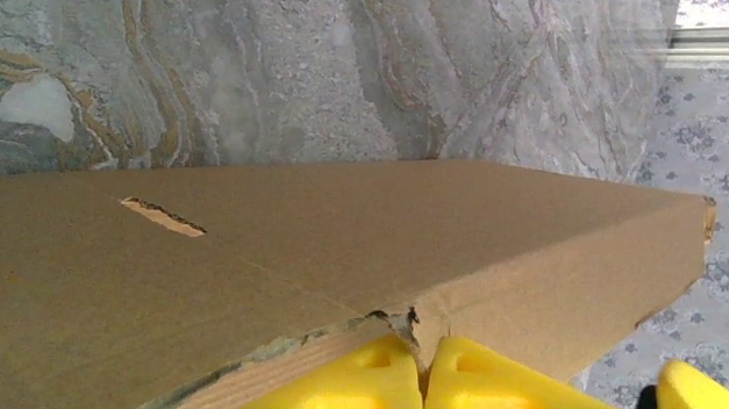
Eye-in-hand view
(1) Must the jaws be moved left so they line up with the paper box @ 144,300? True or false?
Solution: true
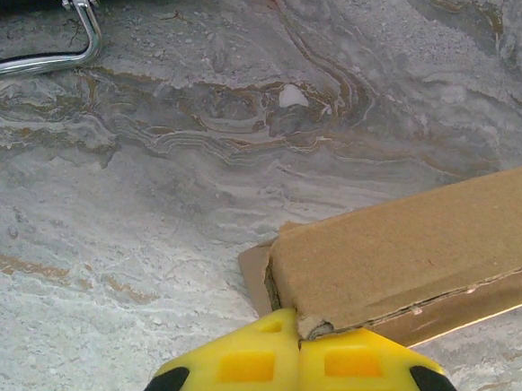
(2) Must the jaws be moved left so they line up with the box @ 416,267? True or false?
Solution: false
